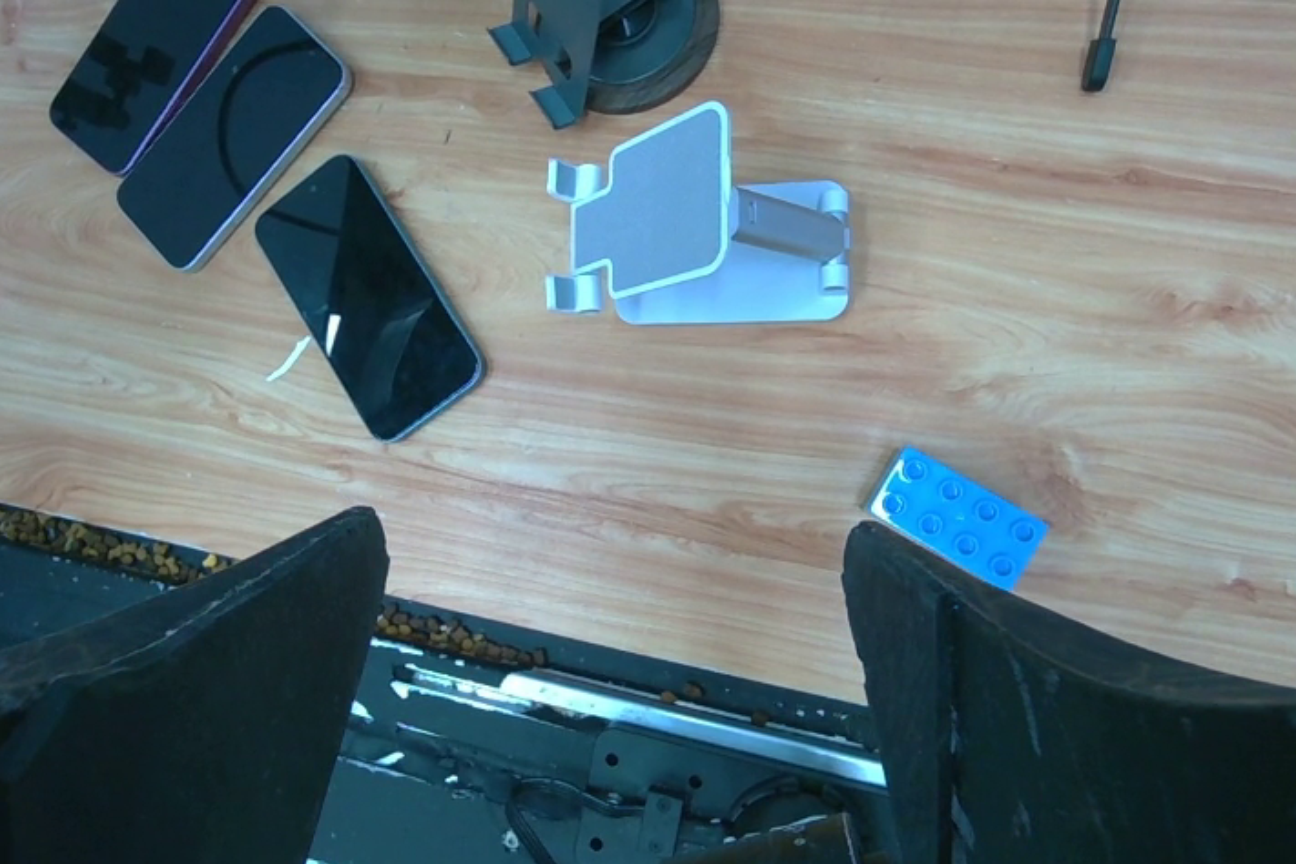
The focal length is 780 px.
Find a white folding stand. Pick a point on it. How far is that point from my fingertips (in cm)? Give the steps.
Where the fingertips would meet: pixel (609, 527), depth ≈ 14.9 cm
White folding stand: pixel (704, 250), depth ≈ 28.6 cm
Ahead = object depth − fingertip depth = 28.6 − 14.9 = 13.7 cm
Right of the fingertips ≈ 2.9 cm
Down from the fingertips ≈ -8.5 cm
Straight-line distance = √(ahead² + right² + down²) = √(13.7² + 2.9² + (-8.5)²) = 16.4 cm
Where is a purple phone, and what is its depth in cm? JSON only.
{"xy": [163, 37], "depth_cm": 43.7}
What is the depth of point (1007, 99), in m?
0.360
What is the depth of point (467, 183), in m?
0.407
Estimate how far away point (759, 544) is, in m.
0.368
